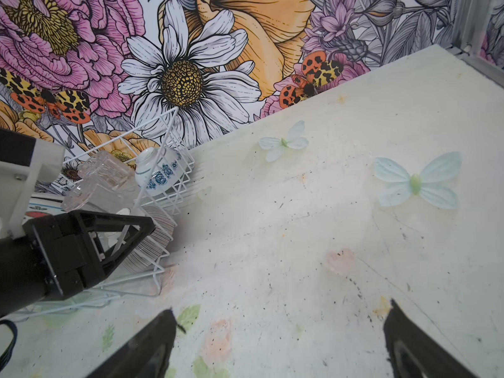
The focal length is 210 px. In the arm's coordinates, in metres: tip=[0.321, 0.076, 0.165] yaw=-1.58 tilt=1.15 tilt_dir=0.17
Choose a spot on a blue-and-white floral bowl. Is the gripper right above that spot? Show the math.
Blue-and-white floral bowl: pixel (166, 176)
Where the gripper would land: (336, 349)
Offset right in the image ≈ -0.286 m
Offset up in the image ≈ 0.284 m
Image right, in the arm's axes = (cos(yaw), sin(yaw)) = (cos(-1.58), sin(-1.58)) = (-0.009, -1.000)
Image up, in the arm's axes = (-sin(yaw), cos(yaw)) = (1.000, -0.009)
Move = offset right · image right + offset up · image up = -0.286 · (-0.009, -1.000) + 0.284 · (1.000, -0.009) = (0.287, 0.283) m
Target = tip + move = (0.321, 0.076) + (0.287, 0.283) = (0.608, 0.359) m
Length of the move = √(0.287² + 0.283²) = 0.403 m
Lined up (within 0.02 m)? 0.403 ≥ 0.02, so no
